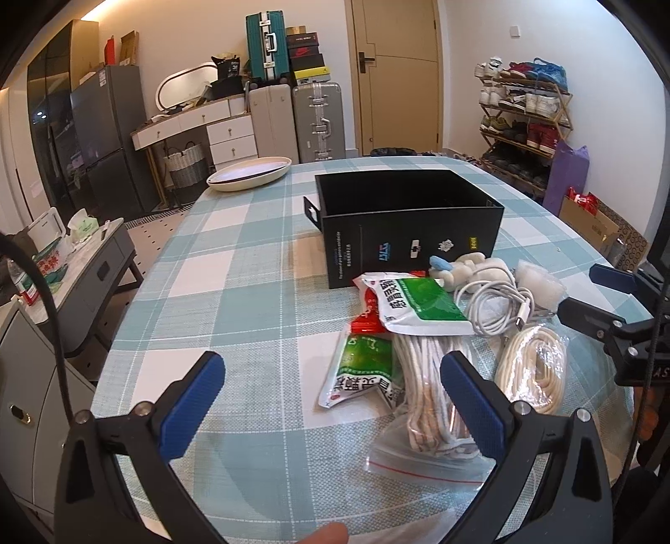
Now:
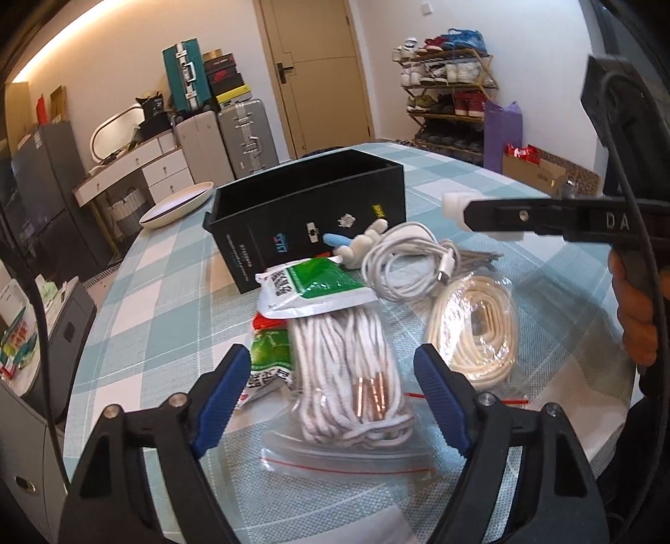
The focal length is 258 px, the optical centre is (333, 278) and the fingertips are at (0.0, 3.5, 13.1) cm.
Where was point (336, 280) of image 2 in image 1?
[447, 308]
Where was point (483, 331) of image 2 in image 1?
[540, 377]
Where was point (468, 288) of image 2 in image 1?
[537, 337]
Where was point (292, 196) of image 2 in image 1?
[407, 212]
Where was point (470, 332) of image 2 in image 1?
[533, 376]
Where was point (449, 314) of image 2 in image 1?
[519, 357]
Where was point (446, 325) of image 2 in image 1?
[515, 367]
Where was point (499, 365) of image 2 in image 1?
[548, 408]
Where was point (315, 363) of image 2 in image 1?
[427, 381]
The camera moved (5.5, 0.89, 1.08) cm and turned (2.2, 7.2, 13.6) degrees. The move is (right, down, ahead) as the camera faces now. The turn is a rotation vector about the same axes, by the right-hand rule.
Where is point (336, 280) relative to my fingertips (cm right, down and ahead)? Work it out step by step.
In image 1: (447, 308)
Lens distortion: too large to triangulate
Estimated depth ≈ 15.0 cm
Right of the camera = (x - centre x) × depth / focal length = (336 - 333) × 15.0 / 258 = 0.2 cm
Down from the camera = (y - centre y) × depth / focal length = (280 - 278) × 15.0 / 258 = 0.1 cm
Offset = (right, down, depth) - fingertips = (0.2, 0.1, 15.0) - (0.0, 3.5, 13.1) = (0.2, -3.4, 1.9) cm
Would closing now pinch that exact spot? no
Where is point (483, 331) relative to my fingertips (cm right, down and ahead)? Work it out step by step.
In image 1: (540, 377)
Lens distortion: too large to triangulate
Estimated depth ≈ 13.4 cm
Right of the camera ≈ 9.0 cm
Down from the camera ≈ 3.2 cm
Offset = (right, down, depth) - fingertips = (9.0, 3.2, 13.4) - (0.0, 3.5, 13.1) = (9.0, -0.3, 0.3) cm
Would closing now pinch that exact spot? no
